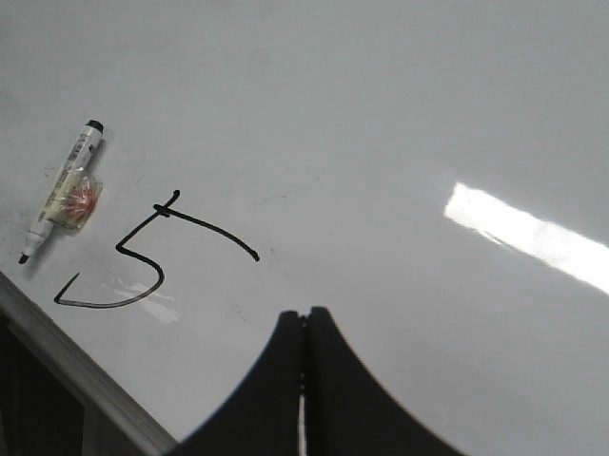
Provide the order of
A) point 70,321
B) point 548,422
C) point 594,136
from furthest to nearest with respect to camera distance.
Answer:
point 70,321 → point 594,136 → point 548,422

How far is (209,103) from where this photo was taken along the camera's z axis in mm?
418

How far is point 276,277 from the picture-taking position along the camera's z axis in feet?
1.13

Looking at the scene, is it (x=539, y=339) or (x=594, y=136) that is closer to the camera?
(x=539, y=339)

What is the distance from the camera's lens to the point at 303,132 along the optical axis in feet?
1.26

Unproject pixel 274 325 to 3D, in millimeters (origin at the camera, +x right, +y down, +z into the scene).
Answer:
(-24, 77, 333)

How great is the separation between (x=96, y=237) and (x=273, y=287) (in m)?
0.16

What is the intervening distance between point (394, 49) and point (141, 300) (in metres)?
0.29

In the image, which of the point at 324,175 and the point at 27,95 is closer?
the point at 324,175

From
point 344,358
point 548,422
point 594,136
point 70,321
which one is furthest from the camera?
point 70,321

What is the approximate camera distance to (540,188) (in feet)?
1.06

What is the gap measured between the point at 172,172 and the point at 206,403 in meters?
0.19

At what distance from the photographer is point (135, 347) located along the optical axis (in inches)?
13.77

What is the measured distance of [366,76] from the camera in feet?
1.28

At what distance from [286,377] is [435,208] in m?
0.27

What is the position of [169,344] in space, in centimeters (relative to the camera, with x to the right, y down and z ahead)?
(-10.2, 9.3, 34.5)

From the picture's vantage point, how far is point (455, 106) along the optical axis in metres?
0.36

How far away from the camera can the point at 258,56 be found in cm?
42.5

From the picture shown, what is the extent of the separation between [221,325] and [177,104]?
0.684 feet

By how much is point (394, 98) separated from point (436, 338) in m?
0.19

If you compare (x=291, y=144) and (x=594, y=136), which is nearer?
(x=594, y=136)

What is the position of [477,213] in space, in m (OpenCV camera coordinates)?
(0.119, -0.003, 0.328)

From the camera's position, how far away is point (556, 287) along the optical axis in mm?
299
